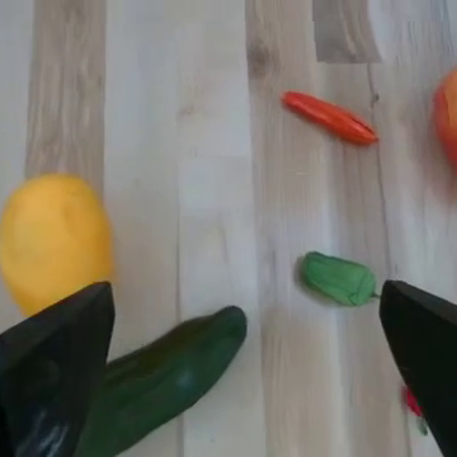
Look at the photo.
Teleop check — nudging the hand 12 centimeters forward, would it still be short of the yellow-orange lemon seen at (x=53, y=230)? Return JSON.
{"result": false}
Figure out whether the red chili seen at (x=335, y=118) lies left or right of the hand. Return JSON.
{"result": "right"}
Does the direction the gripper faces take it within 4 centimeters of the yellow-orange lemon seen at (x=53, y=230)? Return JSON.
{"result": false}
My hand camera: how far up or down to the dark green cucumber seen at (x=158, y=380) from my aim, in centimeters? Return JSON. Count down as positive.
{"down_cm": 7.9}
